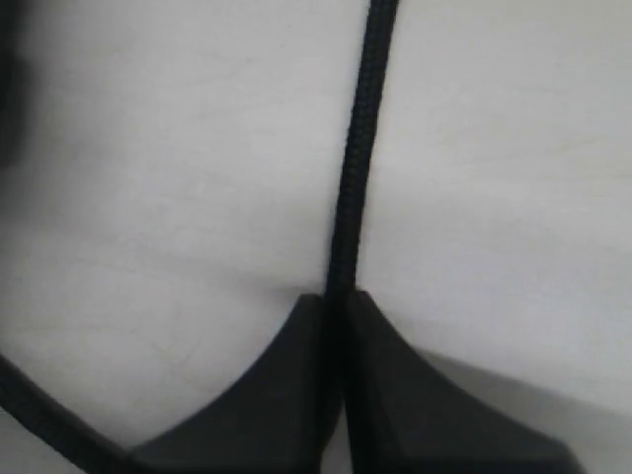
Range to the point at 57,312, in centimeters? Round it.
12 centimeters
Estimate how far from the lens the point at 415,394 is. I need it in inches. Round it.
3 inches
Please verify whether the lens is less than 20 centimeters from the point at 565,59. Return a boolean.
True
